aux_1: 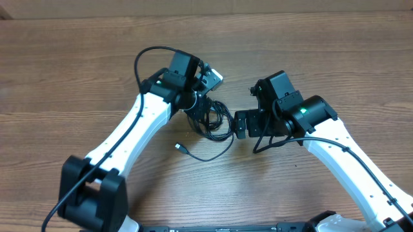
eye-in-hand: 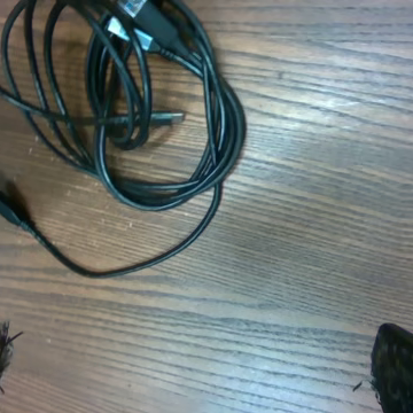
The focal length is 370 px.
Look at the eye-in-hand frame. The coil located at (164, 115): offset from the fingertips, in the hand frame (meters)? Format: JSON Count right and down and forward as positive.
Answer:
{"right_m": -0.020, "down_m": -0.023, "forward_m": 0.175}
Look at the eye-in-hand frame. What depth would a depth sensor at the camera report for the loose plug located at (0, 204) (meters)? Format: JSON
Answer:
{"estimate_m": 0.288}
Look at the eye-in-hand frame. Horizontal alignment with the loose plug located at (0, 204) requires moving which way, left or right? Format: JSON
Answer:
{"estimate": "left"}
